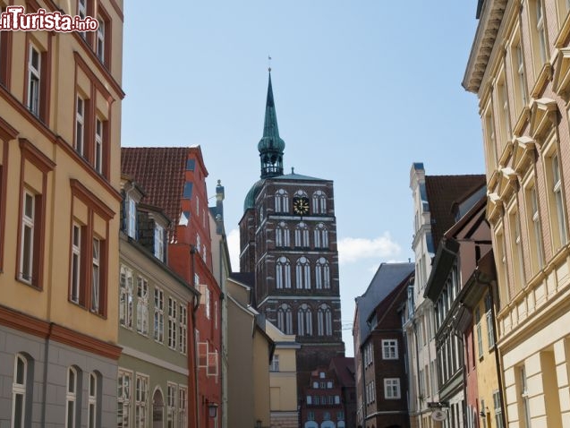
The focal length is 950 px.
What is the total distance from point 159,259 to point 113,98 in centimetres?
795

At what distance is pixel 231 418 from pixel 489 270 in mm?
30624

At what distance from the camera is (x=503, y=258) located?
70.3 ft

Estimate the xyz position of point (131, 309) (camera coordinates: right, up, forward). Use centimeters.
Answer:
(-396, -246, 2457)

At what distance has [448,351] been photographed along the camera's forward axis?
121 ft

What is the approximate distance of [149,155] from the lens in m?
37.8

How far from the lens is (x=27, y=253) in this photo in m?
16.4

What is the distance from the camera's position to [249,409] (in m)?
51.3

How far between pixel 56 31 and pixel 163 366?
42.7 feet

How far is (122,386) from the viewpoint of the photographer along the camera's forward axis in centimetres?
2362

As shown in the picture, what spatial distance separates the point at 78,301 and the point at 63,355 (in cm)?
161

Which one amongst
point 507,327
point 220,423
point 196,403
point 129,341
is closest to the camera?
point 507,327

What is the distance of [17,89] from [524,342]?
1058 cm

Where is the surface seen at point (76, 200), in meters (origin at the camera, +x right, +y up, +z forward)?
(-4.11, 0.27, 18.74)

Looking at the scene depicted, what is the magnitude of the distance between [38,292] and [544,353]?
8.99 metres

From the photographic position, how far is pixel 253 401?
52190 mm

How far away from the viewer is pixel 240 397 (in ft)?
170

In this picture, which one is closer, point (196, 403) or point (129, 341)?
point (129, 341)

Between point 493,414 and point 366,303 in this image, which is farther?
point 366,303

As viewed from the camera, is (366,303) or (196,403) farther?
(366,303)

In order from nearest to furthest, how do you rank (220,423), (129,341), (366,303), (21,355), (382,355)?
1. (21,355)
2. (129,341)
3. (220,423)
4. (382,355)
5. (366,303)

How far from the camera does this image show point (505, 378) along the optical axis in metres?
21.3

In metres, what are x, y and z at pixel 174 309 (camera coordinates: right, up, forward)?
(-3.54, -3.06, 30.55)
